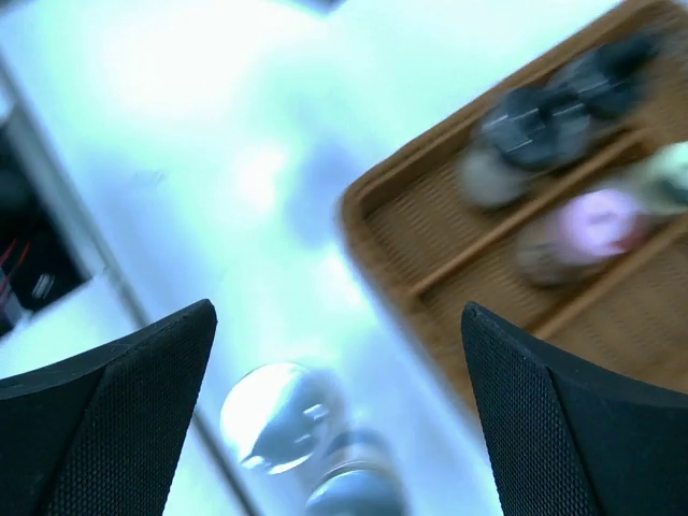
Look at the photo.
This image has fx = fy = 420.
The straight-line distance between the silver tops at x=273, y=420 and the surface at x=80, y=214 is 0.315 metres.
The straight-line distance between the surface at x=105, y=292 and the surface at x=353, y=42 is 0.353 metres.
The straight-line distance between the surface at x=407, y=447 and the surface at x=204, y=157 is 0.335 metres.
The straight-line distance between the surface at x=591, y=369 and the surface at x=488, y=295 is 0.306 metres.
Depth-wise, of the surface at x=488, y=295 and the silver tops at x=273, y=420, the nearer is the silver tops at x=273, y=420.
